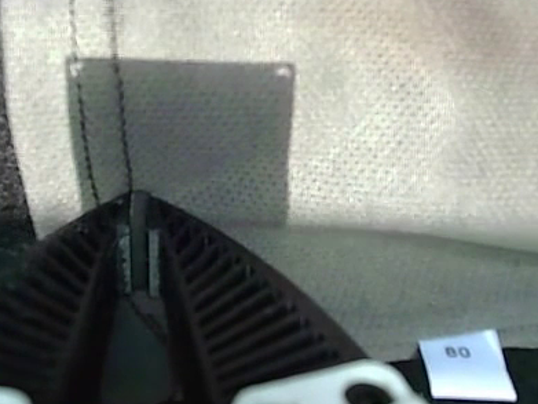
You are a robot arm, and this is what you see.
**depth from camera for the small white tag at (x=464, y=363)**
Approximately 14.1 cm

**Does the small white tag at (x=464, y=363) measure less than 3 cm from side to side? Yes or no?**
Yes

